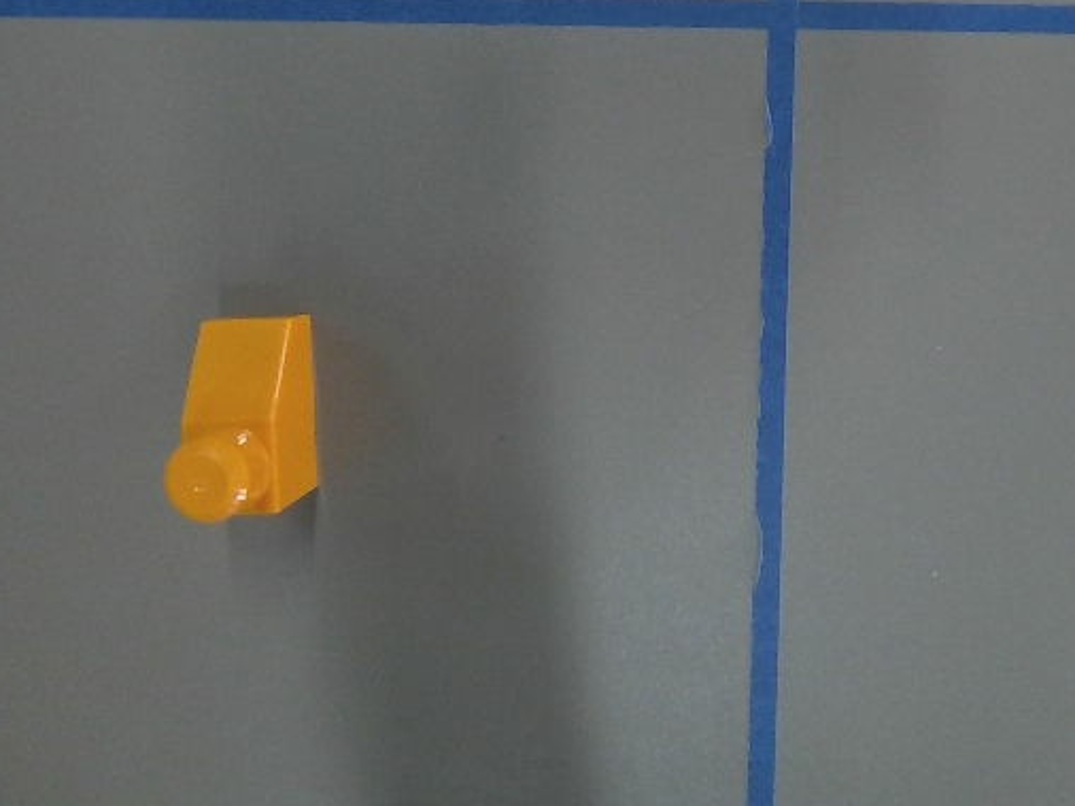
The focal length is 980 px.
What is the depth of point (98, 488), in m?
0.354
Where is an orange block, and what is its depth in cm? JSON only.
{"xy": [243, 460], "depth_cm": 30.5}
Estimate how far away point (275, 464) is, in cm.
31.8
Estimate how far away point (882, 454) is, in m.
0.355
